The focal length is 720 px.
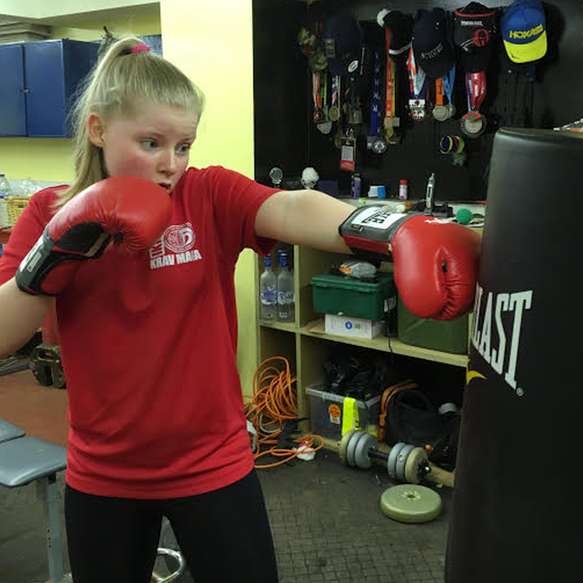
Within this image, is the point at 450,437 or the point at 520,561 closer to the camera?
the point at 520,561

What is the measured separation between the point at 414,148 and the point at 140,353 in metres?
2.47

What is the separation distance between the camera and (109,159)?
1.27 m

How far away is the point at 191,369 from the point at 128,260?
0.22 meters

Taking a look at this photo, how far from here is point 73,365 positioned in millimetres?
1317

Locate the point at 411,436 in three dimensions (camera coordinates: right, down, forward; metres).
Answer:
(0.53, 0.64, 3.17)

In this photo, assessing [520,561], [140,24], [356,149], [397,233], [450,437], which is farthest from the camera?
[140,24]

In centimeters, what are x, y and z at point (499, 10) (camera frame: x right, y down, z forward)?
(88, -119, 304)

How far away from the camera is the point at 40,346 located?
442cm

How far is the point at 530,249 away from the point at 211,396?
756 mm

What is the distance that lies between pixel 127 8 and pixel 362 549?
11.6 feet

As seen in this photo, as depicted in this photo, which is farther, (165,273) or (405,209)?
(405,209)

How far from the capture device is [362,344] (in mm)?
3244

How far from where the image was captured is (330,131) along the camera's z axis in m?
3.67

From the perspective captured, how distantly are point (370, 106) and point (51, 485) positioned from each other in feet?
7.61

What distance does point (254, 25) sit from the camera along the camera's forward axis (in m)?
3.28

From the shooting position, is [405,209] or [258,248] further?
[405,209]

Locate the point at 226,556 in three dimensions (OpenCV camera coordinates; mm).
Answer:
(-116, 470, 1275)

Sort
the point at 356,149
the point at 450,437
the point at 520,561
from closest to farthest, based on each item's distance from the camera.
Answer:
the point at 520,561, the point at 450,437, the point at 356,149

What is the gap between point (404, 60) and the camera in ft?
11.0

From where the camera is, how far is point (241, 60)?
334 cm

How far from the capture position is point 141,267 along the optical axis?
4.19 ft

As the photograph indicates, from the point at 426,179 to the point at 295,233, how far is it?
2.29 metres
